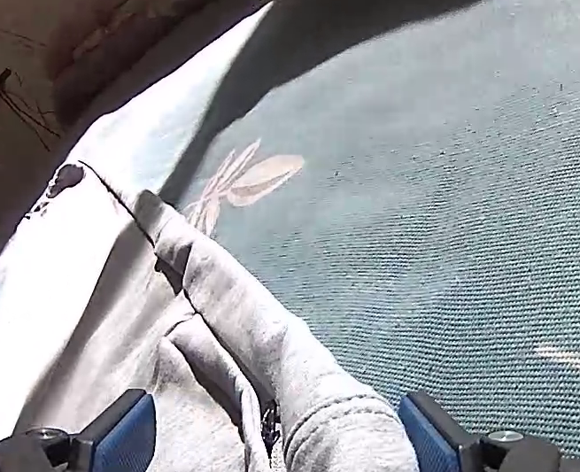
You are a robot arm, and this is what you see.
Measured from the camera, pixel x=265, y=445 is 16.5 centimeters away.
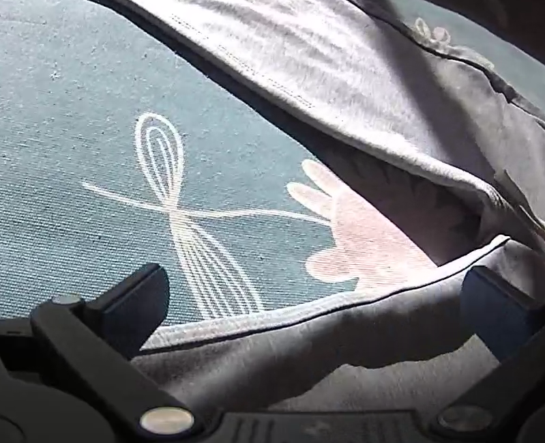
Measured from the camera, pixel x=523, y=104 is 49.1 centimeters away.
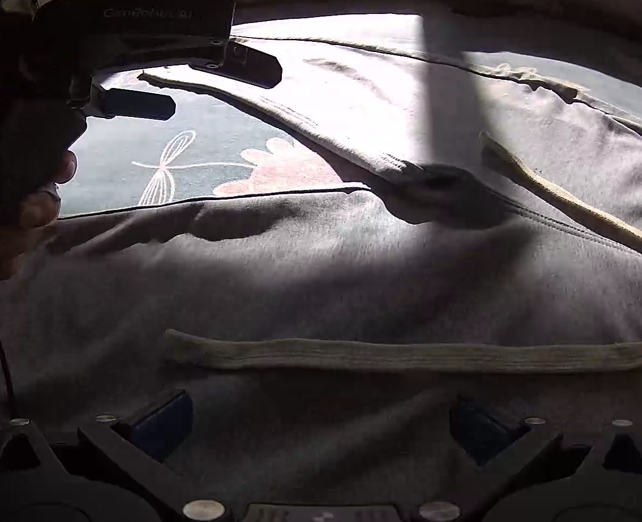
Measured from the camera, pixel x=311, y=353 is 17.6 centimeters away.
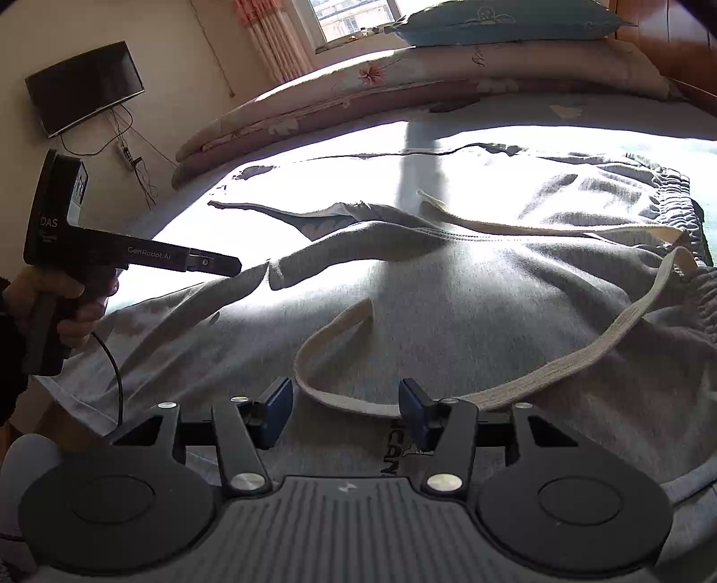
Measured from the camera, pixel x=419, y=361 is 18.6 centimeters away.
